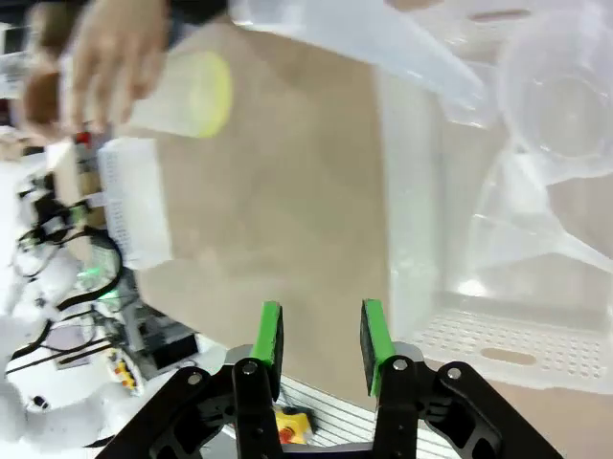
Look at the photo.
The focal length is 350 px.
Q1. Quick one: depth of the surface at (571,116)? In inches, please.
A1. Approximately 8.8in

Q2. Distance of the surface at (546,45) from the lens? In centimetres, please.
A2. Approximately 22.1cm

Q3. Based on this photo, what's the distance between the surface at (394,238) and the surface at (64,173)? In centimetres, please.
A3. Approximately 185.9cm

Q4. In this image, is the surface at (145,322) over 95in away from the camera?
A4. No

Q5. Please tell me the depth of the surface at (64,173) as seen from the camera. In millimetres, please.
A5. Approximately 1501mm

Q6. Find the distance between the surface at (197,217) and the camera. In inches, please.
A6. Approximately 24.4in

